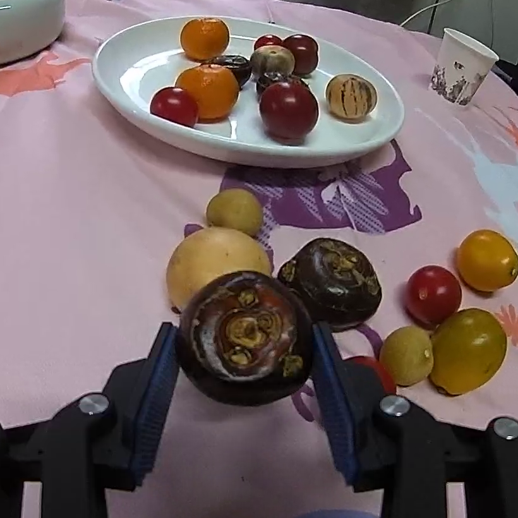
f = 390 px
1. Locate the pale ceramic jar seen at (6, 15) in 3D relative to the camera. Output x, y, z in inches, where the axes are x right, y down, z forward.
-8.7, -7.9, 10.7
